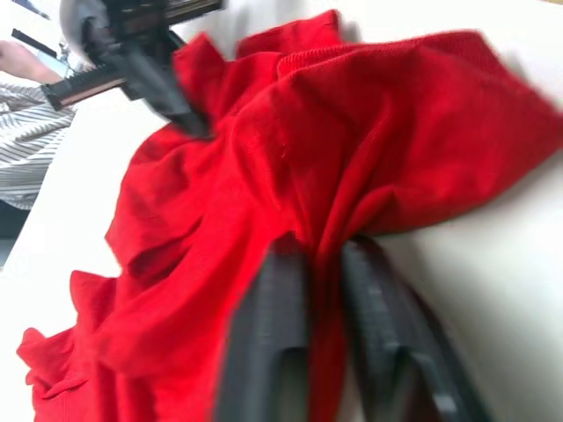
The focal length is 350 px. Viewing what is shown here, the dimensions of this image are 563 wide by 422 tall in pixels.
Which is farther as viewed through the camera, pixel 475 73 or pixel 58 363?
pixel 58 363

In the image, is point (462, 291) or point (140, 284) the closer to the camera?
point (462, 291)

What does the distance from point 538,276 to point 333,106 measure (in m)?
0.067

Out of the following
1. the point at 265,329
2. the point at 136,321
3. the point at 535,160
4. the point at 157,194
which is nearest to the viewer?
the point at 265,329

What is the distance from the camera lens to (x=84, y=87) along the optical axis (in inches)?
7.49

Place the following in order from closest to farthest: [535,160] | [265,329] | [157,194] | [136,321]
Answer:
[265,329] < [535,160] < [136,321] < [157,194]

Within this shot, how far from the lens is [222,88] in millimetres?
165

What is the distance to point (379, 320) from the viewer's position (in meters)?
0.062

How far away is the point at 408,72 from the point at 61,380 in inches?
8.82

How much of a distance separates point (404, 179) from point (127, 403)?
0.402ft

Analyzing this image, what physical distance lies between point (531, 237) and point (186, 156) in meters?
0.142

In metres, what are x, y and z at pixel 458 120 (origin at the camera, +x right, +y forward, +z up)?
(0.046, 0.090, 0.024)

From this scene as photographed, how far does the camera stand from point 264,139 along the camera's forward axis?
0.094 m

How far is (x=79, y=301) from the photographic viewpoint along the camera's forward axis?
0.186m

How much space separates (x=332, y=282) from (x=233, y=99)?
111mm

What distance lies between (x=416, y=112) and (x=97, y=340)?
0.440 ft

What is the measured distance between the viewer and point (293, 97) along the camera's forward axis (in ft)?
0.306

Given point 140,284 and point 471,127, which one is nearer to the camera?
point 471,127

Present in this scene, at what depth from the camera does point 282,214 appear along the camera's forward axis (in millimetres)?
96

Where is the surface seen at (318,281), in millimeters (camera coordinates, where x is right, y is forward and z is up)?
(9, 82, -17)

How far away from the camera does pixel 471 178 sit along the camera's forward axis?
0.295 feet

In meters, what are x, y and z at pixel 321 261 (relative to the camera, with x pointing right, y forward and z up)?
(0.010, 0.084, -0.012)

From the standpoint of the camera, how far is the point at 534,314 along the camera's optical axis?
0.082 metres
